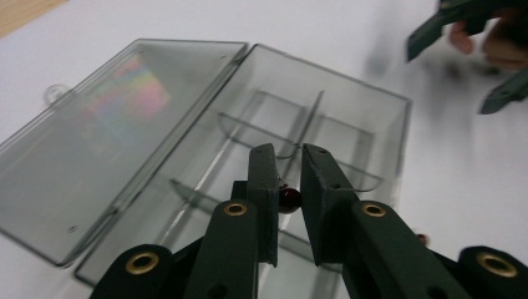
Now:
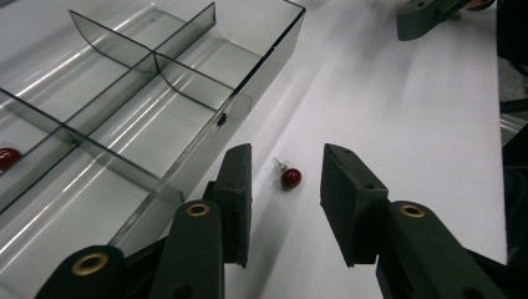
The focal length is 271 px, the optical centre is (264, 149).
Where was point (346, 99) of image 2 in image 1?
[432, 161]
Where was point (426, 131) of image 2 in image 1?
[501, 184]
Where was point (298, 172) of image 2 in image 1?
[425, 236]
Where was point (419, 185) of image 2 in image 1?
[510, 234]
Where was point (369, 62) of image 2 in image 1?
[439, 124]
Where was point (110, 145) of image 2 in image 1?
hidden
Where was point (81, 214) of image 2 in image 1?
[273, 290]
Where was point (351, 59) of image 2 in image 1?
[425, 122]
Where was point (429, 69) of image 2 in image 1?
[487, 124]
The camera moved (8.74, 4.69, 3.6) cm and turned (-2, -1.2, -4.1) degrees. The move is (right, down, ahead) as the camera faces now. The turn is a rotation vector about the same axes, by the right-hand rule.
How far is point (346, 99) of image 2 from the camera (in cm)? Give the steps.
Same point in image 1: (432, 161)
Lens distortion: small
Without the rotation = (432, 161) rotated by (2, 1.2, 4.1) degrees = (439, 164)
Shift in x = 439 - 346 = 93 px
Pixels from centre = 439 - 264 = 175 px
Depth = (focal length * move right - pixels from centre * move ahead) / shift = (271 * 8.74 - 175 * 3.6) / 93 = (2368.54 - 630) / 93 = 1738.54 / 93 = 18.7 cm
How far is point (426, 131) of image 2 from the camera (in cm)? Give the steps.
Same point in image 1: (501, 184)
Lens distortion: small
Without the rotation = (501, 184) rotated by (2, 1.2, 4.1) degrees = (507, 192)
Shift in x = 507 - 426 = 81 px
Pixels from centre = 507 - 264 = 243 px
Depth = (focal length * move right - pixels from centre * move ahead) / shift = (271 * 8.74 - 243 * 3.6) / 81 = (2368.54 - 874.8) / 81 = 1493.74 / 81 = 18.4 cm
